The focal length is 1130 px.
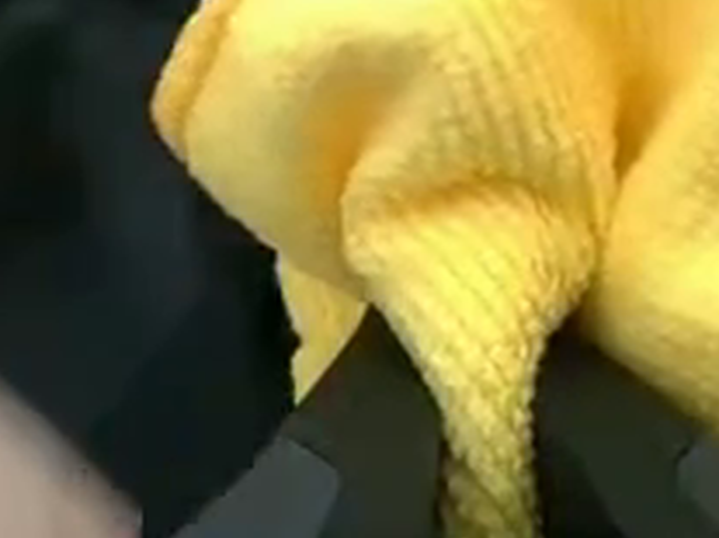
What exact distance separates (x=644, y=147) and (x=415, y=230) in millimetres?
24

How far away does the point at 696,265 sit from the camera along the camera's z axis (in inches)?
3.68

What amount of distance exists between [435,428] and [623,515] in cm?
1.5

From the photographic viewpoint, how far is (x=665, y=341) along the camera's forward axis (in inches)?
3.55

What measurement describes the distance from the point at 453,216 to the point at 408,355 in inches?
0.46

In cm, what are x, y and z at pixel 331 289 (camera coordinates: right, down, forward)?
(-0.2, 0.2, 9.6)

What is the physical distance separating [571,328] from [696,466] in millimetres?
25

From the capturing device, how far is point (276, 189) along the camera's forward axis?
94mm

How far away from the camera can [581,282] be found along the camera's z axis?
0.301 feet

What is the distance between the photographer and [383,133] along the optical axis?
0.090m

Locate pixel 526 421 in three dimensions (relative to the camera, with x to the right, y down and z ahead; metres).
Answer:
(0.012, 0.010, 0.080)

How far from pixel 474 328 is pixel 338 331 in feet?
0.056

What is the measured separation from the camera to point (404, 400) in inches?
3.13

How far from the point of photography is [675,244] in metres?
0.095

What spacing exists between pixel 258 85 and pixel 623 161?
1.30 inches

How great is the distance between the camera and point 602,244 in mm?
95

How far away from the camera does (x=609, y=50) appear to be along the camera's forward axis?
9.7cm

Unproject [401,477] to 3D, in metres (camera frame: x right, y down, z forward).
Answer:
(0.002, 0.012, 0.069)
